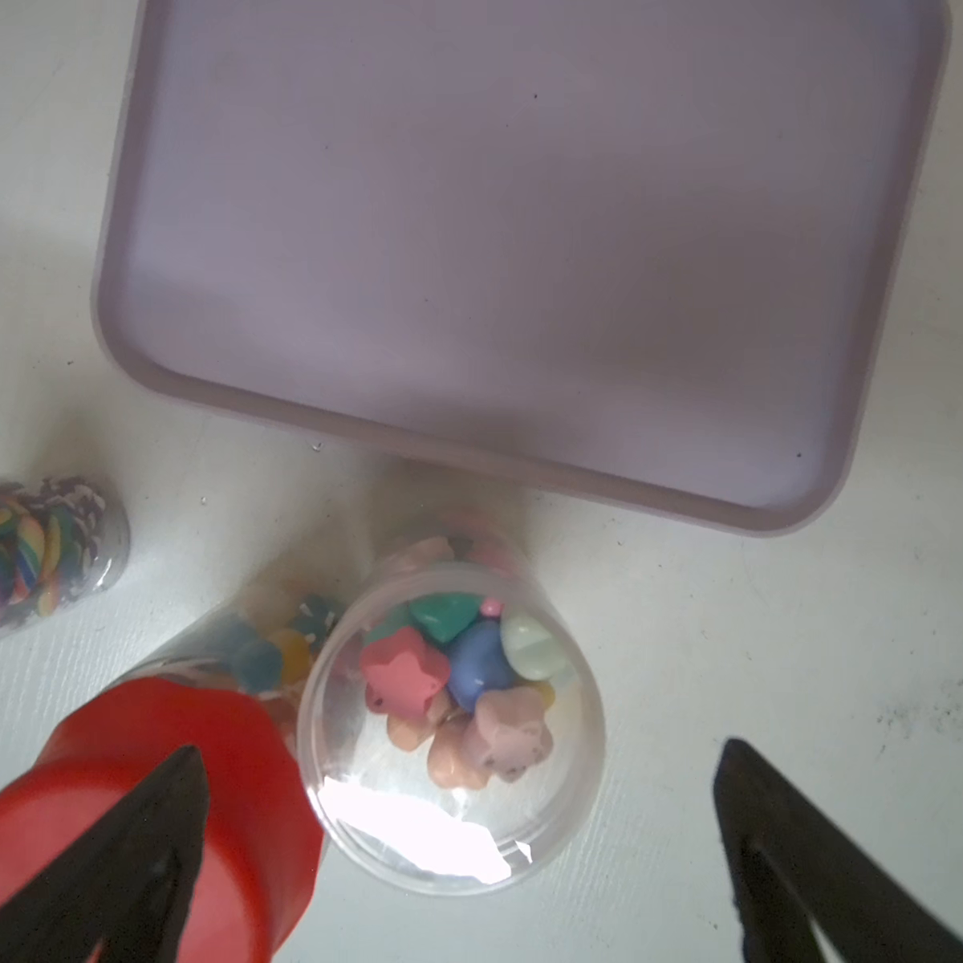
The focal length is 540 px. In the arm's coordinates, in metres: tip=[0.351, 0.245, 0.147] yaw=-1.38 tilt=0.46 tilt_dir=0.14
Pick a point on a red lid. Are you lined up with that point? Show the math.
Red lid: at (149, 717)
Where the gripper would land: (447, 684)
Gap right in the picture ~ -0.065 m
Gap up in the picture ~ 0.000 m
Picture right, in the arm's axes = (cos(yaw), sin(yaw)) = (cos(-1.38), sin(-1.38)) = (0.190, -0.982)
Picture up, in the arm's axes = (-sin(yaw), cos(yaw)) = (0.982, 0.190)
Move = gap right * picture right + gap up * picture up = -0.065 * (0.190, -0.982) + 0.000 * (0.982, 0.190) = (-0.012, 0.064) m
New position = tip + move = (0.351, 0.245) + (-0.012, 0.064) = (0.339, 0.309) m
Length of the move = sqrt((-0.012)**2 + 0.064**2) = 0.065 m
Lined up (within 0.02 m)? 0.065 >= 0.02, so no
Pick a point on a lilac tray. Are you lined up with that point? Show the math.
Lilac tray: at (513, 238)
Where the gripper would land: (447, 684)
Gap right in the picture ~ 0.027 m
Gap up in the picture ~ 0.137 m
Picture right, in the arm's axes = (cos(yaw), sin(yaw)) = (cos(-1.38), sin(-1.38)) = (0.190, -0.982)
Picture up, in the arm's axes = (-sin(yaw), cos(yaw)) = (0.982, 0.190)
Move = gap right * picture right + gap up * picture up = 0.027 * (0.190, -0.982) + 0.137 * (0.982, 0.190) = (0.140, 0.000) m
New position = tip + move = (0.351, 0.245) + (0.140, 0.000) = (0.491, 0.245) m
Length of the move = sqrt(0.140**2 + 0.000**2) = 0.140 m
Lined up (within 0.02 m)? 0.140 >= 0.02, so no
